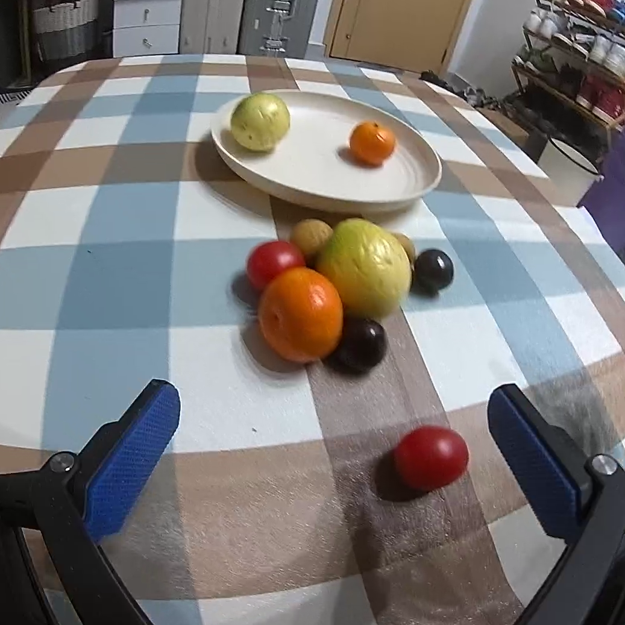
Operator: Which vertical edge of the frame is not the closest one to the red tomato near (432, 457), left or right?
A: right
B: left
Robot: B
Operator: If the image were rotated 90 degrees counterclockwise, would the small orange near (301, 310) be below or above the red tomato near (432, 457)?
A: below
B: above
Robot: A
